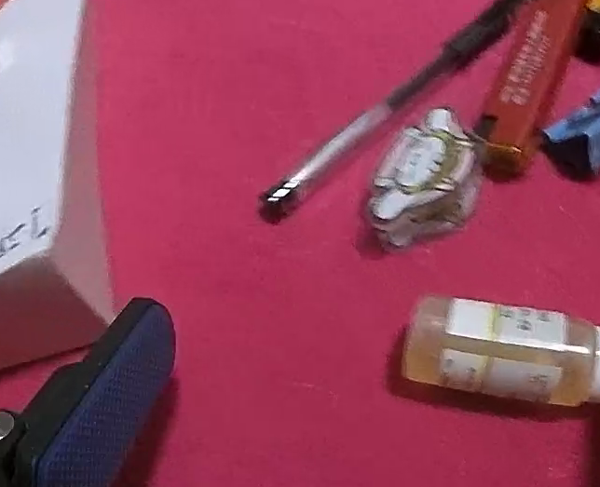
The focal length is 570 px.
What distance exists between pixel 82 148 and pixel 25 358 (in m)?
0.063

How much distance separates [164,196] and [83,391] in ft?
0.324

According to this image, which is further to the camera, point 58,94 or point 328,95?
point 58,94

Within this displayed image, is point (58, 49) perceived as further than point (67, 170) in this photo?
Yes

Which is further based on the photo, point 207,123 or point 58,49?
point 58,49

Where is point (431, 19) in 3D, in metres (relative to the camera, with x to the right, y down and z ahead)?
(0.050, -0.087, 0.206)

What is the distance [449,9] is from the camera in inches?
8.18

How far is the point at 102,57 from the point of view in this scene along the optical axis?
0.750 feet

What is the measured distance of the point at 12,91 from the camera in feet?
0.730

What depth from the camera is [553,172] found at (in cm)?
15.6

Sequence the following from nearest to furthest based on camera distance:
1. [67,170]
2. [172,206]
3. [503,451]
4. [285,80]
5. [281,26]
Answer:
1. [503,451]
2. [67,170]
3. [172,206]
4. [285,80]
5. [281,26]

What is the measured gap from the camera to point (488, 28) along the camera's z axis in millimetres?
185

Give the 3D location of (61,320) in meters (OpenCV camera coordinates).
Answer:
(-0.062, 0.021, 0.139)

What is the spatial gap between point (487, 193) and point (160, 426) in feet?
0.359

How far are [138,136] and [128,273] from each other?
0.056 meters

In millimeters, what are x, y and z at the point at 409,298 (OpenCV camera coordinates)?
(27, 14, 144)

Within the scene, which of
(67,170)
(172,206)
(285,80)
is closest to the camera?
(67,170)

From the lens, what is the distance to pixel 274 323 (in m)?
0.148

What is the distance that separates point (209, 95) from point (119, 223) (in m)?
0.059

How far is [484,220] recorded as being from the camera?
6.00 inches

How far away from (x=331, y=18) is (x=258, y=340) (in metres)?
0.136

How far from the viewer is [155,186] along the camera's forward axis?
18.1 cm

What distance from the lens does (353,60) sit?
19.9cm
